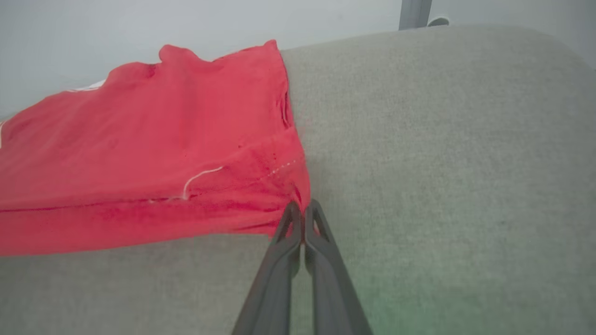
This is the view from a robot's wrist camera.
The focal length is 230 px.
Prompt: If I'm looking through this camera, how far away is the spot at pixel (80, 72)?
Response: 20.3 inches

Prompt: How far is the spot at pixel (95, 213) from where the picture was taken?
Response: 6.8 inches

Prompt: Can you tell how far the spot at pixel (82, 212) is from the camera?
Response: 6.9 inches

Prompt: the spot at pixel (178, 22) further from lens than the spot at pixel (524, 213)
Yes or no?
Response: yes

